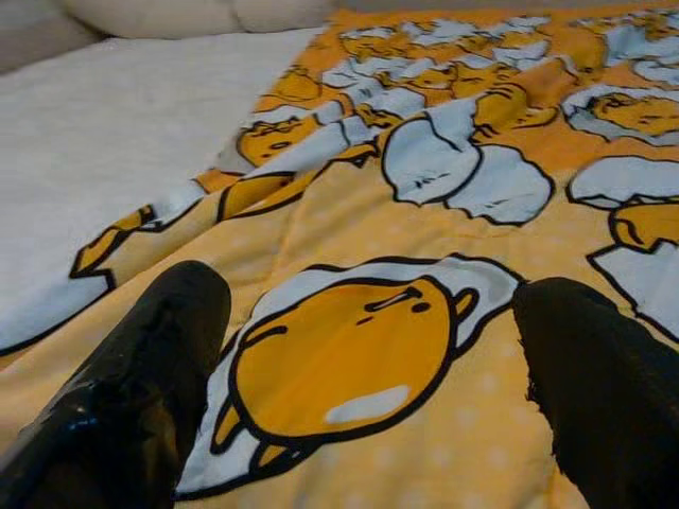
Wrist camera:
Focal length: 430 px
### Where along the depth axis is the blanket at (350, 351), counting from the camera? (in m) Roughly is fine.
Estimated at 0.27 m.

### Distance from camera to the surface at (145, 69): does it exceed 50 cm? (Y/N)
Y.

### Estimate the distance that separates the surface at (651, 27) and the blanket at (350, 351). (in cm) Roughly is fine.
95 cm

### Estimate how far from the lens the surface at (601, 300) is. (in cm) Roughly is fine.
I'd say 8 cm.

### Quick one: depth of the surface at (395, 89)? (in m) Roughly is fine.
Maybe 0.63 m.

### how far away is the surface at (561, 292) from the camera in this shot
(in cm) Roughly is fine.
The surface at (561, 292) sits about 9 cm away.

